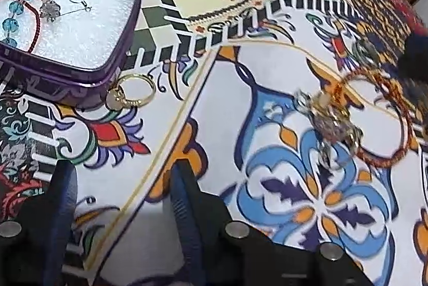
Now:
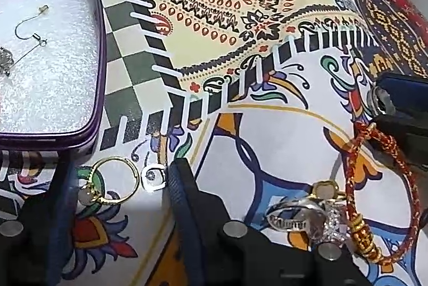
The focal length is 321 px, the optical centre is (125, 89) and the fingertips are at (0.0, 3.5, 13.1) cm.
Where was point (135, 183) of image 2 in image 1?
[151, 91]
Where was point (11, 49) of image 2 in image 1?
[61, 5]
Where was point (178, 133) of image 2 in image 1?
[185, 60]
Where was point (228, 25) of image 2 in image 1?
out of view
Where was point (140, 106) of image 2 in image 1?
[154, 42]
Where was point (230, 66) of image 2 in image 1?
[230, 14]
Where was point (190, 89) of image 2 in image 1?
[196, 31]
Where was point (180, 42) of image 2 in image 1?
[188, 0]
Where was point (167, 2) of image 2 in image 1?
out of view
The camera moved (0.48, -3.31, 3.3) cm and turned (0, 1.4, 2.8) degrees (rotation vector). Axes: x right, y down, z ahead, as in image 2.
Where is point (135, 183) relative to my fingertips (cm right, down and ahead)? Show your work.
Match in image 1: (151, 91)
Lens distortion: small
Without the rotation = (151, 91) rotated by (0, -1.4, -2.8) degrees = (143, 90)
Disparity in y = 90 - 183 = -93 px
Pixels from centre = 90 - 89 = 1 px
Depth = (focal length * move down - pixels from centre * move ahead) / disparity = (321 * (-3.31) - 1 * 3.3) / (-93) = (-1062.51 - 3.3) / (-93) = -1065.81 / (-93) = 11.5 cm
Right of the camera ≈ 0.4 cm
Down from the camera ≈ 3.5 cm
From the fingertips = (right, down, depth) - fingertips = (0.4, 3.5, 11.5) - (0.0, 3.5, 13.1) = (0.4, 0.0, -1.6) cm
Between the fingers? yes
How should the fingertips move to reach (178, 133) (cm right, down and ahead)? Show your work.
Match in image 1: (185, 60)
Lens distortion: small
Without the rotation = (185, 60) rotated by (0, -1.4, -2.8) degrees = (175, 57)
Disparity in y = 57 - 133 = -76 px
Pixels from centre = 57 - 89 = -32 px
Depth = (focal length * move down - pixels from centre * move ahead) / disparity = (321 * (-3.31) - (-32) * 3.3) / (-76) = (-1062.51 - (-105.6)) / (-76) = -956.91 / (-76) = 12.6 cm
Right of the camera = (x - centre x) * depth / focal length = (178 - 125) * 12.6 / 321 = 2.1 cm
Down from the camera = (y - centre y) * depth / focal length = (133 - 89) * 12.6 / 321 = 1.7 cm
From the fingertips = (right, down, depth) - fingertips = (2.1, 1.7, 12.6) - (0.0, 3.5, 13.1) = (2.1, -1.8, -0.5) cm
Between the fingers? maybe
